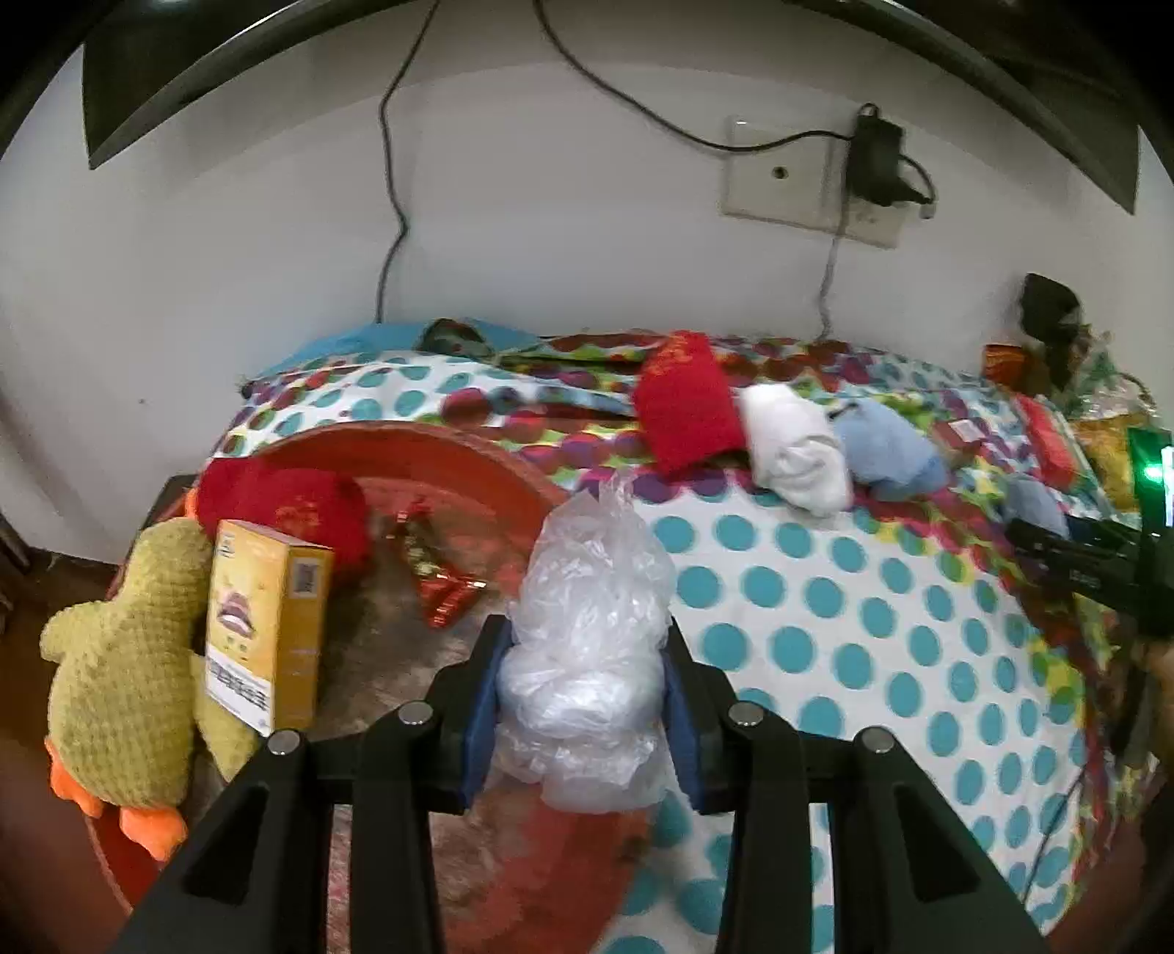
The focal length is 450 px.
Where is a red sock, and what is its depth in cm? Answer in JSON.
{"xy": [687, 412], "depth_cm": 24.7}
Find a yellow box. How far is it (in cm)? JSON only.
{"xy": [265, 624], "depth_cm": 14.3}
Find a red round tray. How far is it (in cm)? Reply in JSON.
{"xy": [456, 456], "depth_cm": 23.5}
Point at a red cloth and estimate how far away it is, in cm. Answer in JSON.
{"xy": [294, 507], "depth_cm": 18.6}
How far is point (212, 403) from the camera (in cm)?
41.3
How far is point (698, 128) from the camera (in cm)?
23.3
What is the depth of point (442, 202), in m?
0.282
